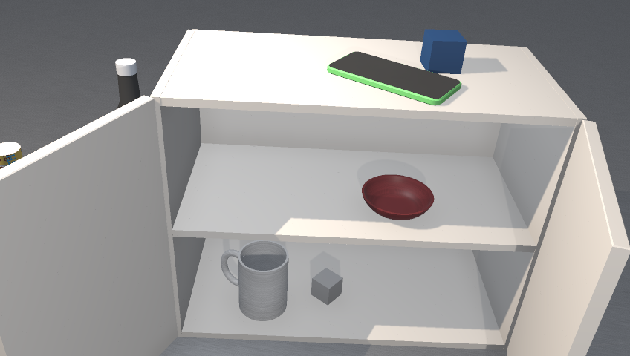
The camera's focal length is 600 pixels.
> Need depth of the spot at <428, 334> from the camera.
The camera is 857 mm from the spot at <428, 334>.
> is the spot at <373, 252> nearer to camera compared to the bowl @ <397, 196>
no
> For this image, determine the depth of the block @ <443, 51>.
Roughly 728 mm.
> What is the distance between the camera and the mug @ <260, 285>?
I'd estimate 826 mm.
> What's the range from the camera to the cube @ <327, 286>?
About 882 mm from the camera.
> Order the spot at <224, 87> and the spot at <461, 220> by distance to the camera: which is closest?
The spot at <224, 87> is closest.
